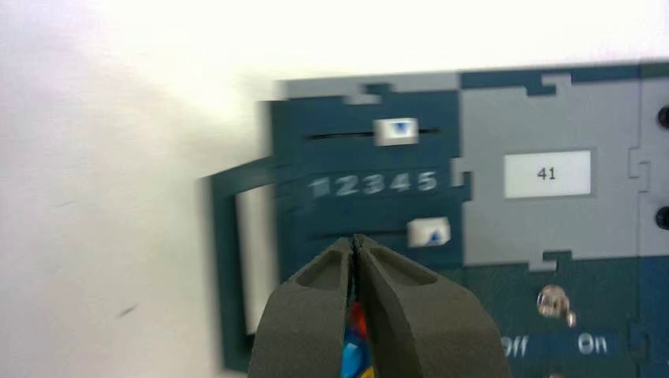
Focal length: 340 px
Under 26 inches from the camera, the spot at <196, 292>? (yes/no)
yes

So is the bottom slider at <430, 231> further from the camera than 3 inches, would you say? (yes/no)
yes

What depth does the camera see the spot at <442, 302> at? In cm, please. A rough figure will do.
8 centimetres

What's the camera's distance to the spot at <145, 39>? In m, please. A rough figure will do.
0.27 metres

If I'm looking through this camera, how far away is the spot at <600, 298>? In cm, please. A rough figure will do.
19 centimetres

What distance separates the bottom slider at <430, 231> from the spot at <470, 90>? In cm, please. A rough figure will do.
8 centimetres

